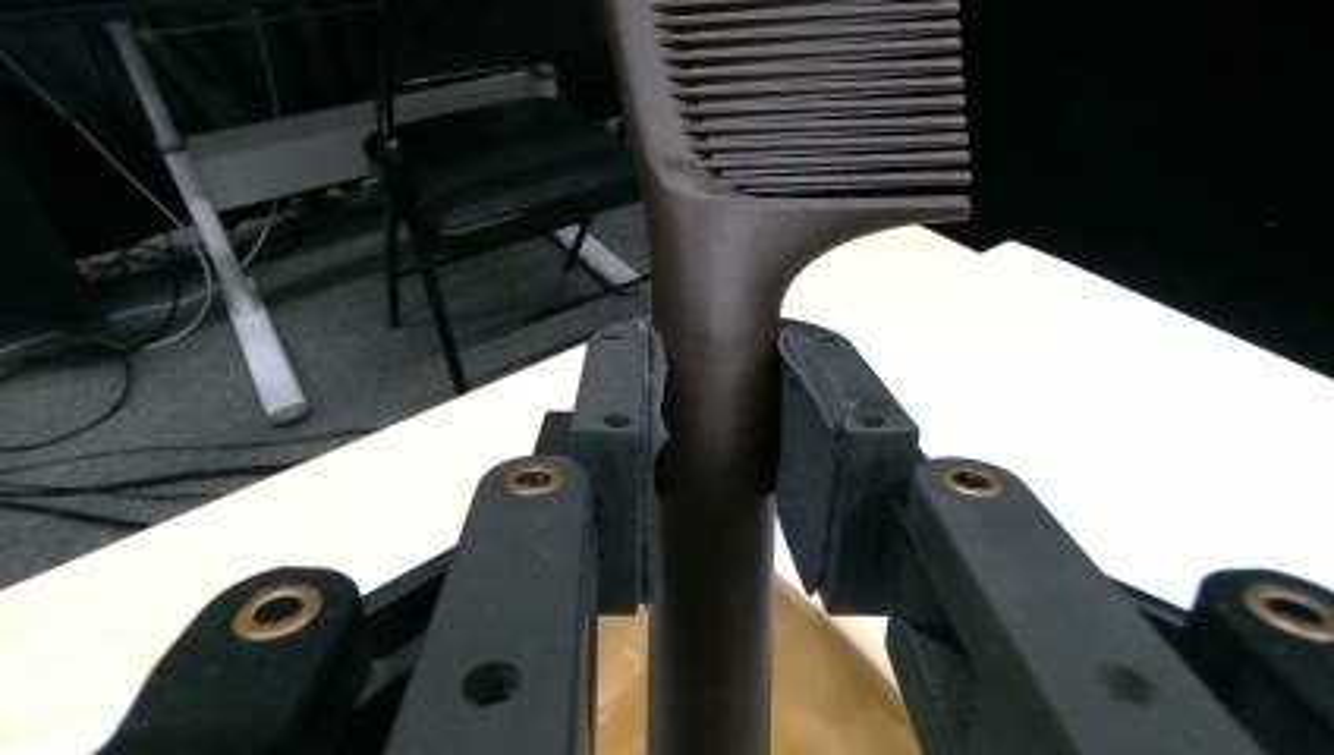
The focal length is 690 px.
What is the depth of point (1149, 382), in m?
0.376
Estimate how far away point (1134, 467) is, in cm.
32.7
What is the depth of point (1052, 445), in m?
0.337
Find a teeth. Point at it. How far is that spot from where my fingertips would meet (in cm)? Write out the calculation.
Where the fingertips would meet: at (728, 389), depth ≈ 11.2 cm
Teeth: at (816, 86), depth ≈ 9.9 cm
Forward = object depth - fingertip depth = 9.9 - 11.2 = -1.3 cm
Right of the fingertips ≈ 1.2 cm
Down from the fingertips ≈ -4.4 cm
Straight-line distance = √(forward² + right² + down²) = √((-1.3)² + 1.2² + (-4.4)²) = 4.7 cm
